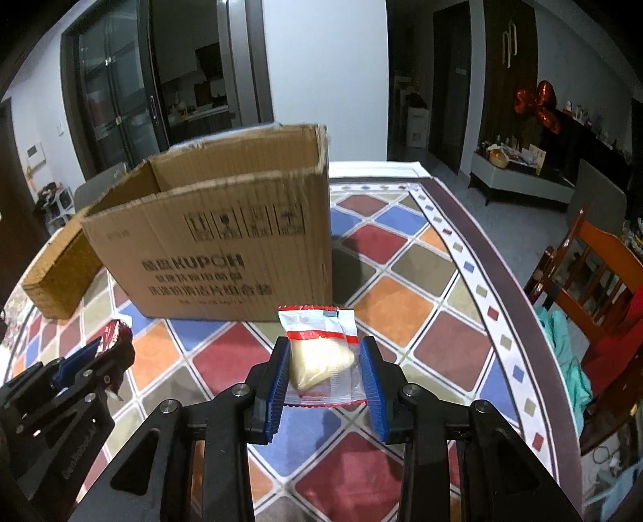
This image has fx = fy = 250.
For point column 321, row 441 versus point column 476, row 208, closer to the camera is point column 321, row 441.
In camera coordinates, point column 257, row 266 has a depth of 18 cm.
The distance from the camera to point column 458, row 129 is 208 cm.
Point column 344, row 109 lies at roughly 104 cm from the camera.
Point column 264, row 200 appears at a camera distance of 14 cm.
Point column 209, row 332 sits 23 cm from the camera.
